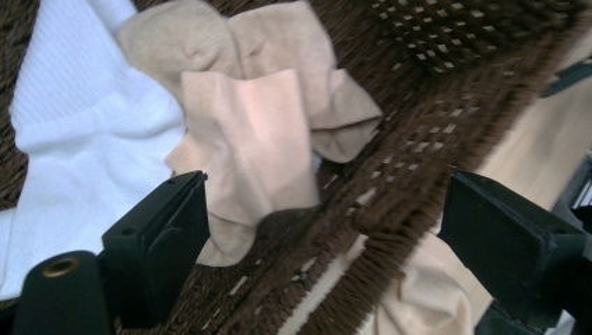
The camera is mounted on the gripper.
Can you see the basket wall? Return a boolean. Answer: true
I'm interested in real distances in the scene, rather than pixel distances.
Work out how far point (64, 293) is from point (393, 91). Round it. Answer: 24 cm
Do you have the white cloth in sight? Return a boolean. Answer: true
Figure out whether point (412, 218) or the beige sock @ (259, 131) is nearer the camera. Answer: point (412, 218)
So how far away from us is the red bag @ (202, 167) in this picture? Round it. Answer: not found
